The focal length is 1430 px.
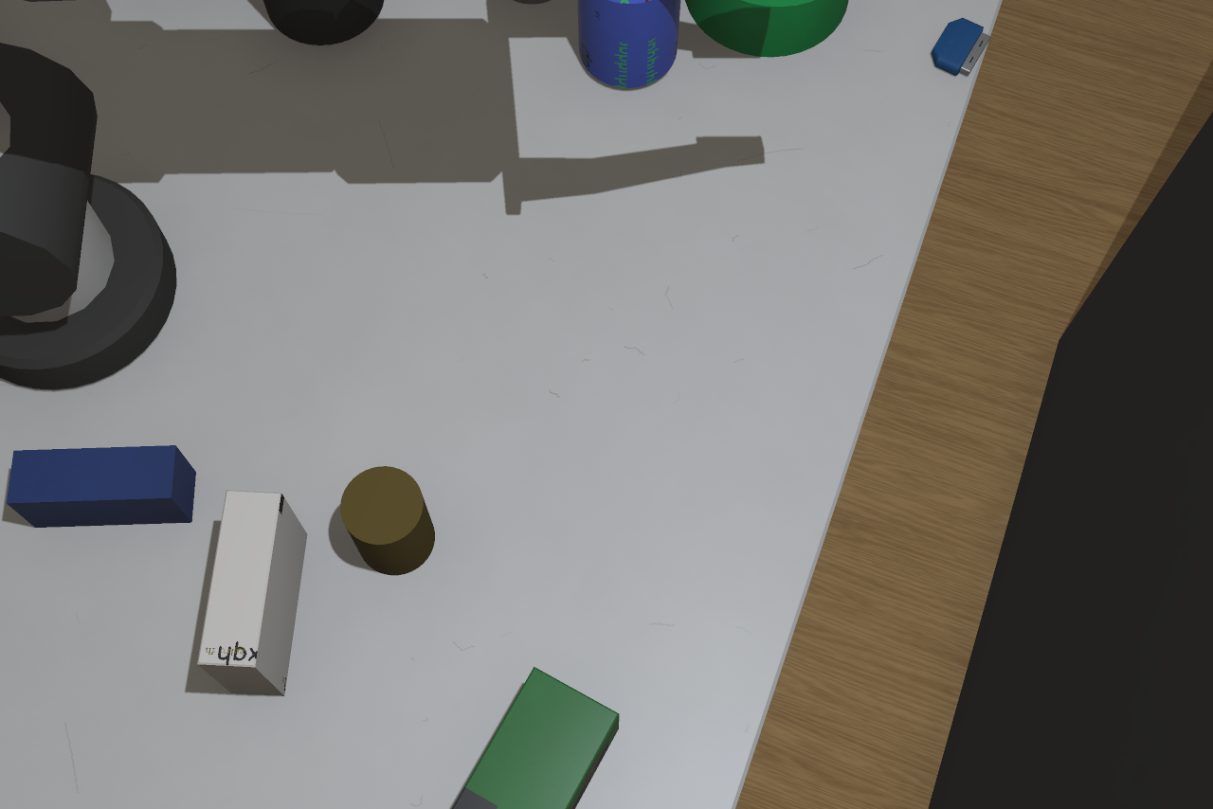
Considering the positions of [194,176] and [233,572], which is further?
[194,176]

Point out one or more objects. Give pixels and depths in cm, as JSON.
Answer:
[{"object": "plug", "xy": [959, 46], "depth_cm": 87.2}, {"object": "cylinder", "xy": [388, 520], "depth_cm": 70.7}]

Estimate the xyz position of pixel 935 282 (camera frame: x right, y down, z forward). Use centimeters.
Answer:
(34.9, -12.9, 151.6)

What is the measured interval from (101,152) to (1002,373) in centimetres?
95.0

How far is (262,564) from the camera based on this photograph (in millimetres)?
684

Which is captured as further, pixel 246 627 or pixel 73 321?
pixel 73 321

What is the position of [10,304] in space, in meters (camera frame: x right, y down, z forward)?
(-0.299, -0.050, 0.718)

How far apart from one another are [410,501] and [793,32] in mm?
375

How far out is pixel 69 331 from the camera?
0.768 meters

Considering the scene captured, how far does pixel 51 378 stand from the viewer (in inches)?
30.54

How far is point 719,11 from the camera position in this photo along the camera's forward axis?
0.858 meters

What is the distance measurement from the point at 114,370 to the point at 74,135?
143mm

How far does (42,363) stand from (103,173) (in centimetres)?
14.3

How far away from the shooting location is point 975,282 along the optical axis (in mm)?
1516

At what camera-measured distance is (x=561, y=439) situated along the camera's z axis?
782 millimetres

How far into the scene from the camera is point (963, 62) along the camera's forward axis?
0.869 meters

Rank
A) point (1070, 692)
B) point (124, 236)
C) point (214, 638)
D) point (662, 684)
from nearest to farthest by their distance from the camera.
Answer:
point (214, 638) < point (662, 684) < point (124, 236) < point (1070, 692)

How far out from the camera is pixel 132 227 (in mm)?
793
